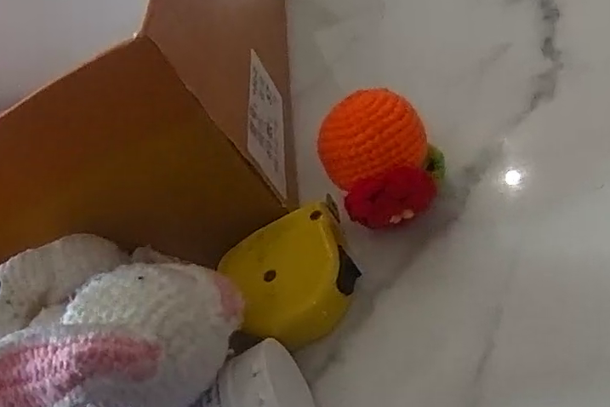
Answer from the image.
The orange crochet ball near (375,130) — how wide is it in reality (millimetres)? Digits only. 40
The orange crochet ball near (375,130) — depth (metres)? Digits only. 0.229
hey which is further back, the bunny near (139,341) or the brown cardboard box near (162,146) brown cardboard box
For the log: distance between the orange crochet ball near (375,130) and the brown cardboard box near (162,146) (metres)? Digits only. 0.077
